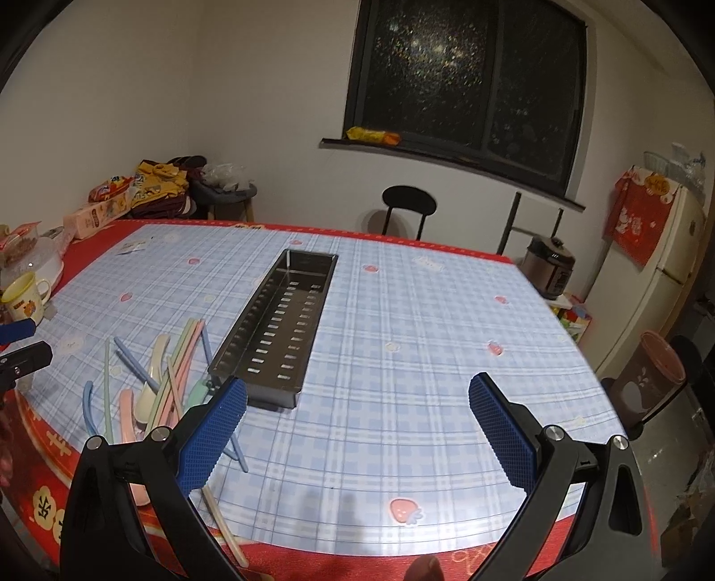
Prompt: Guess how far the spot at pixel (561, 159) is from the lens. Use cm.
Response: 120.2

Prompt: Check if the metal utensil tray @ (279, 330) is closer to camera than the spot at pixel (421, 178). True or false?
Response: true

Prompt: The spot at pixel (444, 494) is less than 28 cm from camera, true? True or false?
Response: true

Prompt: How far does the camera sit from the spot at pixel (504, 315)? Use cm.
Response: 44.5

